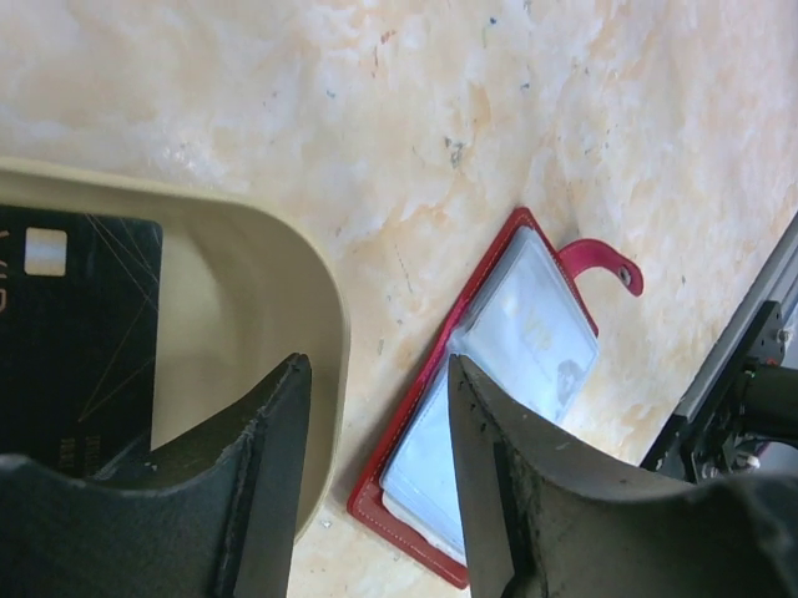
The z-distance from the camera to the black VIP card located at 29,305 is 12.8 cm.
Aligning the TCP with the black VIP card located at 29,305 requires a shift to the left.
